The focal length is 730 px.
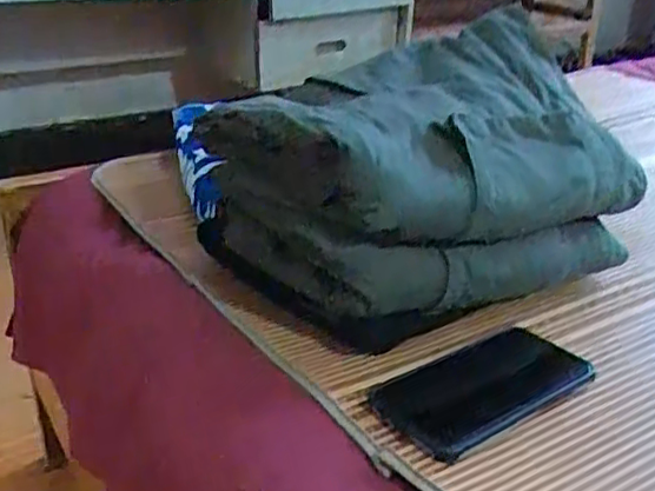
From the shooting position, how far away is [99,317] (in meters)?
0.717

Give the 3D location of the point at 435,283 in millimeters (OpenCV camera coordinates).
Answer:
(79, 28, 542)

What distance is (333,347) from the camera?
56.0cm

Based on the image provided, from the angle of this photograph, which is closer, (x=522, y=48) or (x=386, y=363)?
(x=386, y=363)

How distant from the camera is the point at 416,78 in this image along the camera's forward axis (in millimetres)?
610

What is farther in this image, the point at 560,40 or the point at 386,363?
the point at 560,40

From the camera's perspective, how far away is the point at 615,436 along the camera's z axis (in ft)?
1.591

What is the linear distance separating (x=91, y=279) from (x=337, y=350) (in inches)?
10.98

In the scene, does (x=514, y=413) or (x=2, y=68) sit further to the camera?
(x=2, y=68)

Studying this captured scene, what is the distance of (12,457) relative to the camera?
40.32 inches

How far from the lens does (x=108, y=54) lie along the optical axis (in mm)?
1663

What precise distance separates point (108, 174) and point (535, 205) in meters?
0.478

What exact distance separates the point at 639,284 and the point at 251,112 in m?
0.373

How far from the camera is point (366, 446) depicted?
1.535 feet

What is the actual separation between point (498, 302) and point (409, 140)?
0.180m

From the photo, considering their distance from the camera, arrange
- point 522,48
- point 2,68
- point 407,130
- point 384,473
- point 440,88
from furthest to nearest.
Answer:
point 2,68 > point 522,48 > point 440,88 > point 407,130 > point 384,473

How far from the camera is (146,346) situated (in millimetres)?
698

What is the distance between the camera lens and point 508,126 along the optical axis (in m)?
0.544

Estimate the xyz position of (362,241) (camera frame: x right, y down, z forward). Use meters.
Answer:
(0.023, -0.002, 0.490)

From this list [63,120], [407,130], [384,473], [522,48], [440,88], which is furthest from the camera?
[63,120]

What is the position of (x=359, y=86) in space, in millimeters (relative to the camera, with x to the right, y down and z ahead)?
(27, -135, 626)

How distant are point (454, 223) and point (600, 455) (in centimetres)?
17.5

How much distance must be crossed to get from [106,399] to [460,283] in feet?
1.279
